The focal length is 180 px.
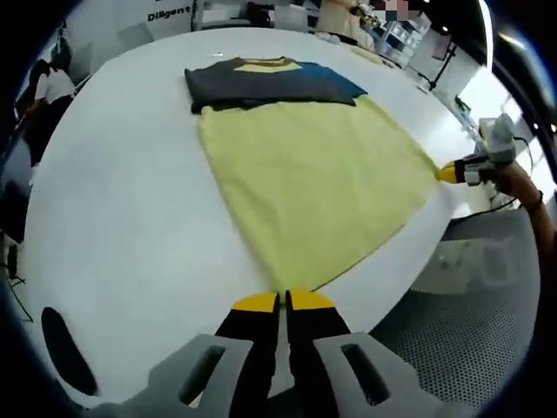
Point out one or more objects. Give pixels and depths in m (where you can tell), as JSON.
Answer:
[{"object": "large white table", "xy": [113, 218]}, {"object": "yellow garment", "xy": [313, 183], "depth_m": 0.177}]

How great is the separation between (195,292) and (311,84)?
0.354 metres

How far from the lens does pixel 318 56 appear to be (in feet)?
1.442

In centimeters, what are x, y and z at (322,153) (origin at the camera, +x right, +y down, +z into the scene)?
(4.5, -6.3, 20.0)

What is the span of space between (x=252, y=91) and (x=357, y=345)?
29.2 cm

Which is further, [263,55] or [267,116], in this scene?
[263,55]

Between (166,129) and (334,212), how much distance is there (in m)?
0.213

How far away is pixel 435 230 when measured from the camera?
0.196m

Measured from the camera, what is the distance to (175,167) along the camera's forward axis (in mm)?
156

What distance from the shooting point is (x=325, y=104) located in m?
0.260

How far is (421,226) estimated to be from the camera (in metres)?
0.190

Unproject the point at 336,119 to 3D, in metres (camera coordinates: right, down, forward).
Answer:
(0.079, -0.132, 0.243)

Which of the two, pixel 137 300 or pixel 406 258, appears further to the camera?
pixel 406 258

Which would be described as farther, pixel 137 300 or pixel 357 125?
pixel 357 125

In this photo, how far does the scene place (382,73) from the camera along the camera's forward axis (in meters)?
0.583

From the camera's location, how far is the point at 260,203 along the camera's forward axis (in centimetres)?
15.6

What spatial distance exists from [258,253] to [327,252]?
0.058m

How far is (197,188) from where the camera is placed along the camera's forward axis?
5.97 inches
